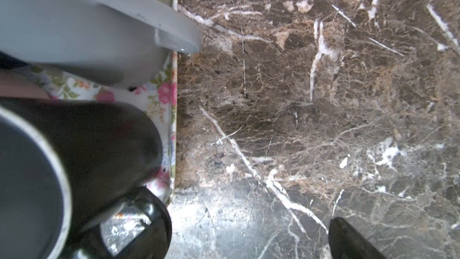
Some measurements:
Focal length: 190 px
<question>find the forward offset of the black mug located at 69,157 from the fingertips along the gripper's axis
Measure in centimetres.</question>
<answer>roughly 0.6 centimetres</answer>
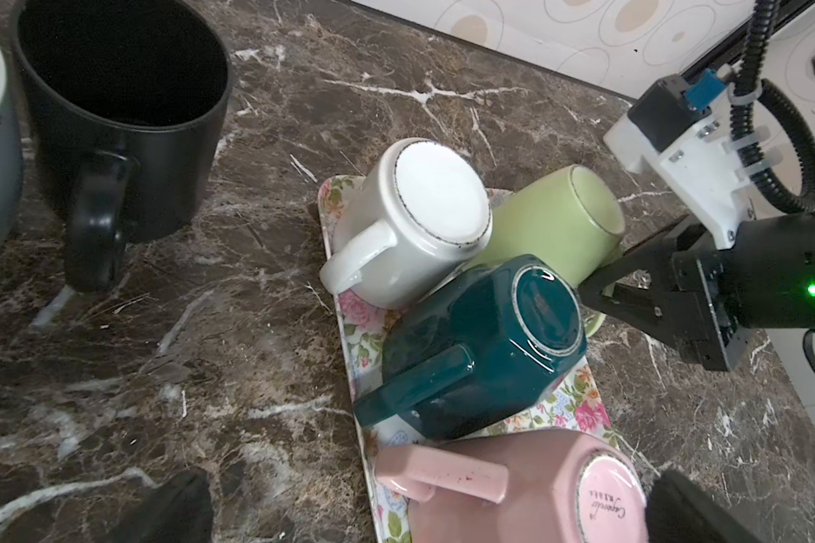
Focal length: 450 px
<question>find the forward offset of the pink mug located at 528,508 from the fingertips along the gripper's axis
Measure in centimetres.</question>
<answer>roughly 6.2 centimetres</answer>
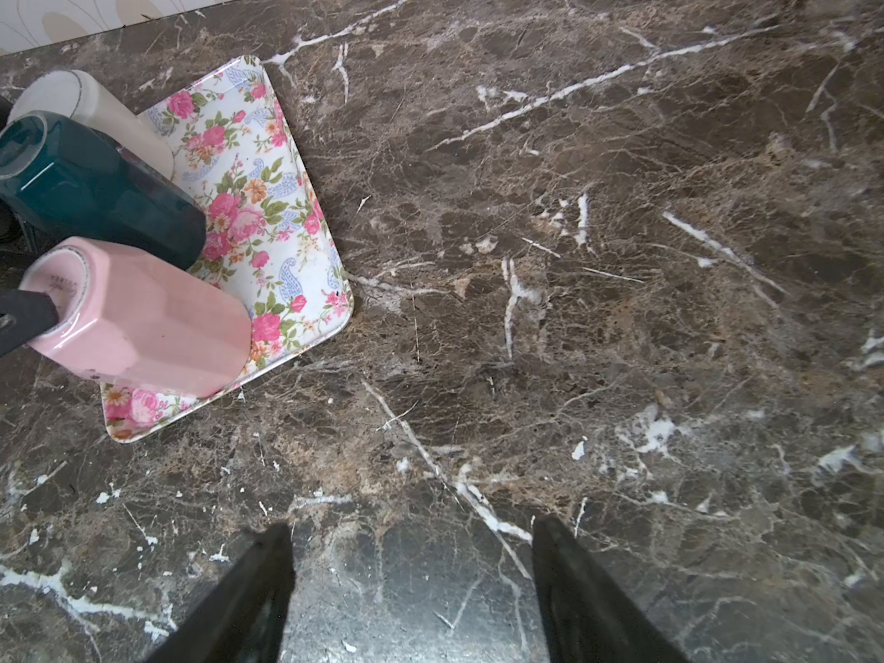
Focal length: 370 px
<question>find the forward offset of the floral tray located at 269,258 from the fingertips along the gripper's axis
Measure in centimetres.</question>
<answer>roughly 24.0 centimetres</answer>
